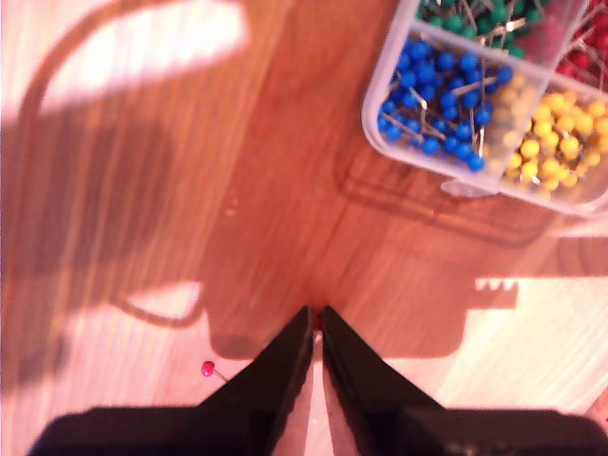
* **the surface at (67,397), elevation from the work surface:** 0.0 centimetres
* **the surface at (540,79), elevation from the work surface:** 1.5 centimetres
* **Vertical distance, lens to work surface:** 11.1 centimetres
